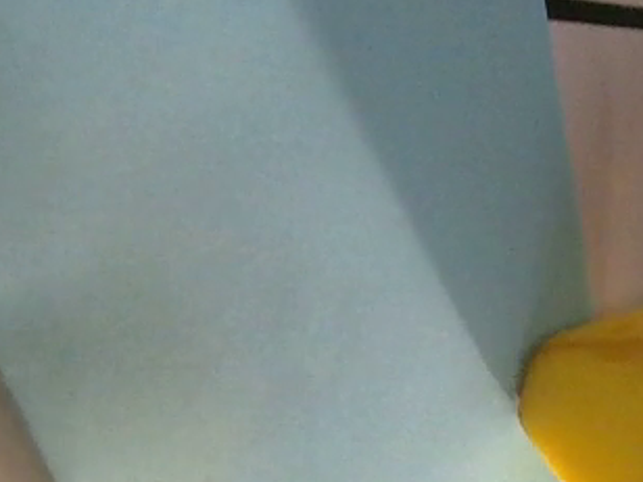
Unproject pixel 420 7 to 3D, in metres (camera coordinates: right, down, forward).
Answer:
(0.014, -0.033, 0.116)

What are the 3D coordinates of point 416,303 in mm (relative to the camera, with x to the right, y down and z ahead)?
(14, 10, 126)

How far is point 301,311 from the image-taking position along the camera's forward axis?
11.2cm

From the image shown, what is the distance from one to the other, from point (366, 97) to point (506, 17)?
3.1 centimetres

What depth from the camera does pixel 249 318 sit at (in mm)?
107

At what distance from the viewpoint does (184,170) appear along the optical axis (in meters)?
0.10

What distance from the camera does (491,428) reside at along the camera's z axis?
144mm

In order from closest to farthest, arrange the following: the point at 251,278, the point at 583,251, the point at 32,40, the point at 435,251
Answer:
the point at 32,40 → the point at 251,278 → the point at 435,251 → the point at 583,251

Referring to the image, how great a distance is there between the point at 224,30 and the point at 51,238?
1.24 inches

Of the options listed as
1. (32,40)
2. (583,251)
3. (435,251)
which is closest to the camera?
(32,40)

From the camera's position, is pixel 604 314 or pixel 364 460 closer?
pixel 364 460

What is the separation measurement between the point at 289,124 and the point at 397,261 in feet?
0.10

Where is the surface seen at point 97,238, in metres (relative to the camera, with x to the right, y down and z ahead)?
(-0.025, 0.000, 0.092)

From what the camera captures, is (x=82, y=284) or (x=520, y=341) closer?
(x=82, y=284)

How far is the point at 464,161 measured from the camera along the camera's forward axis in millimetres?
128

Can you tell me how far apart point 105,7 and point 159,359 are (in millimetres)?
41

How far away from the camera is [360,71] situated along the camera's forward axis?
11.1cm

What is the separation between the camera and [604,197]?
6.05 inches

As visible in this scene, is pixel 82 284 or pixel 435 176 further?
pixel 435 176

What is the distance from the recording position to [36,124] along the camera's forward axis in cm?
8.5

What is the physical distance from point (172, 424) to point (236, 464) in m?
0.01

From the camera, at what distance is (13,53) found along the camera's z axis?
83 millimetres
